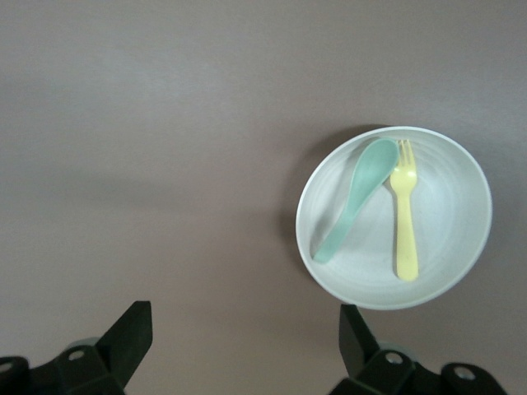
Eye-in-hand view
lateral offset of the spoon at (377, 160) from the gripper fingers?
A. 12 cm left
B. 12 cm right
B.
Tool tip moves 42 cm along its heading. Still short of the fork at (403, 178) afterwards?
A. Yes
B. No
B.
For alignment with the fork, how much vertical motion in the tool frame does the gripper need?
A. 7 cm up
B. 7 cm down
A.
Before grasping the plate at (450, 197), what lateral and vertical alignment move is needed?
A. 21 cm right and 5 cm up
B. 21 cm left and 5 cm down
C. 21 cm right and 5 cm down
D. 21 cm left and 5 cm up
A.
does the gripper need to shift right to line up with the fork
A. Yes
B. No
A.
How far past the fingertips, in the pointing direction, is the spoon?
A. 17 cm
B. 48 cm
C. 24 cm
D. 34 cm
A.
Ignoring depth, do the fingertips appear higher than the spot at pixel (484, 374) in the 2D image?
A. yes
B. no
A.
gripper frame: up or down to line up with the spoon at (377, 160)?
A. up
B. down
A.
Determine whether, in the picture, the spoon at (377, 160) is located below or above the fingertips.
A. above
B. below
A.
